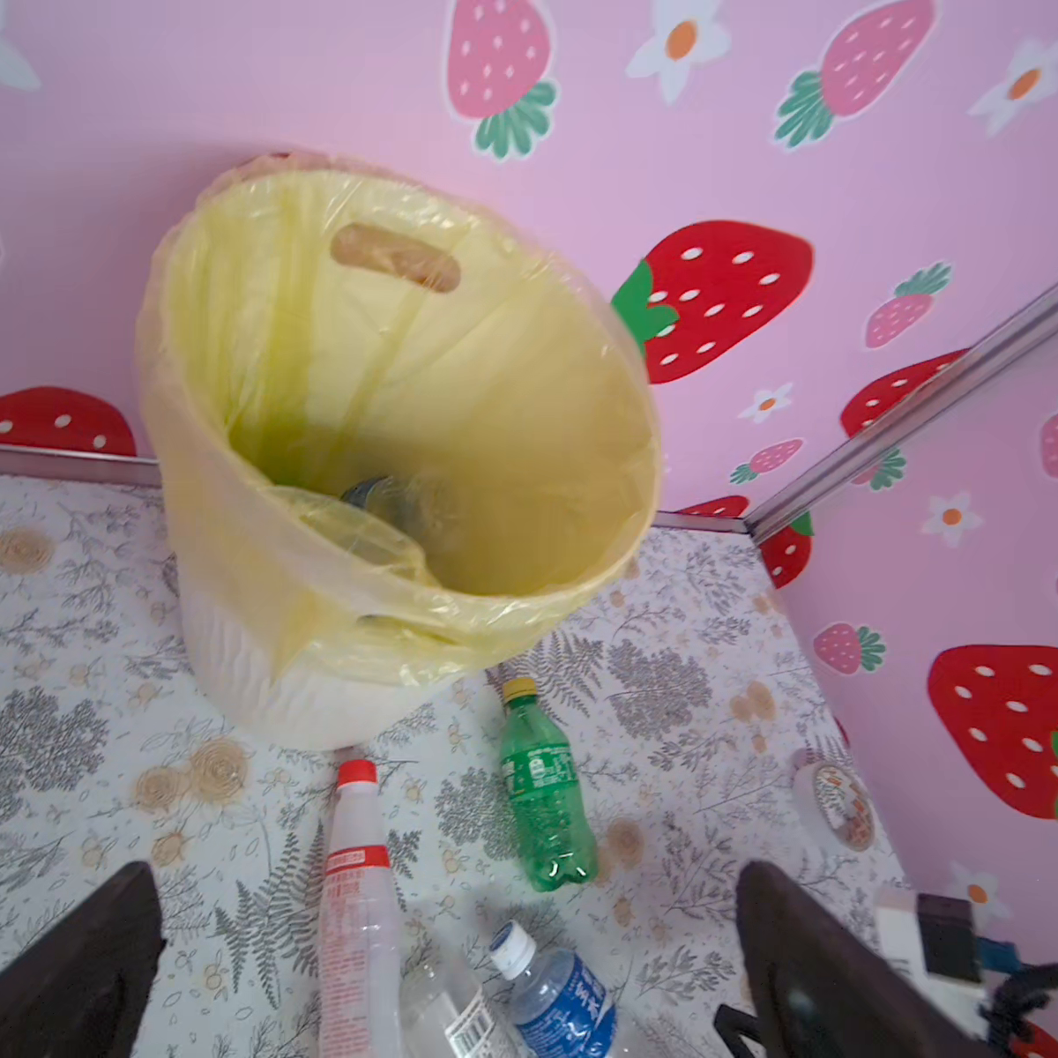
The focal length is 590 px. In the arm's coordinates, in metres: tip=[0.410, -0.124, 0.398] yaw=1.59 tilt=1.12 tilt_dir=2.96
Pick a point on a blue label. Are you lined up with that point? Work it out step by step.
Blue label: pixel (562, 1026)
Spot straight below the gripper: (226, 980)
Gap right in the image: about 0.220 m
Gap up in the image: about -0.026 m
Image right, in the arm's axes = (cos(yaw), sin(yaw)) = (cos(1.59), sin(1.59)) = (-0.019, 1.000)
Image up, in the arm's axes = (-sin(yaw), cos(yaw)) = (-1.000, -0.019)
Move = gap right * image right + gap up * image up = 0.220 * (-0.019, 1.000) + (-0.026) * (-1.000, -0.019) = (0.022, 0.220) m
New position = tip + move = (0.410, -0.124) + (0.022, 0.220) = (0.432, 0.096) m
Distance to move = sqrt(0.022^2 + 0.220^2) = 0.221 m
Lined up (within 0.02 m)? 0.221 >= 0.02, so no
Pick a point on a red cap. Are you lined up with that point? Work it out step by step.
Red cap: pixel (357, 769)
Spot straight below the gripper: (226, 980)
Gap right in the image: about 0.068 m
Gap up in the image: about 0.126 m
Image right, in the arm's axes = (cos(yaw), sin(yaw)) = (cos(1.59), sin(1.59)) = (-0.019, 1.000)
Image up, in the arm's axes = (-sin(yaw), cos(yaw)) = (-1.000, -0.019)
Move = gap right * image right + gap up * image up = 0.068 * (-0.019, 1.000) + 0.126 * (-1.000, -0.019) = (-0.127, 0.066) m
New position = tip + move = (0.410, -0.124) + (-0.127, 0.066) = (0.283, -0.058) m
Distance to move = sqrt((-0.127)^2 + 0.066^2) = 0.143 m
Lined up (within 0.02 m)? 0.143 >= 0.02, so no
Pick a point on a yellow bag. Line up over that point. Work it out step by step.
Yellow bag: pixel (363, 336)
Spot straight below the gripper: (226, 980)
Gap right in the image: about 0.004 m
Gap up in the image: about 0.354 m
Image right, in the arm's axes = (cos(yaw), sin(yaw)) = (cos(1.59), sin(1.59)) = (-0.019, 1.000)
Image up, in the arm's axes = (-sin(yaw), cos(yaw)) = (-1.000, -0.019)
Move = gap right * image right + gap up * image up = 0.004 * (-0.019, 1.000) + 0.354 * (-1.000, -0.019) = (-0.354, -0.003) m
New position = tip + move = (0.410, -0.124) + (-0.354, -0.003) = (0.056, -0.127) m
Distance to move = sqrt((-0.354)^2 + (-0.003)^2) = 0.354 m
Already lined up (within 0.02 m)? 0.354 >= 0.02, so no
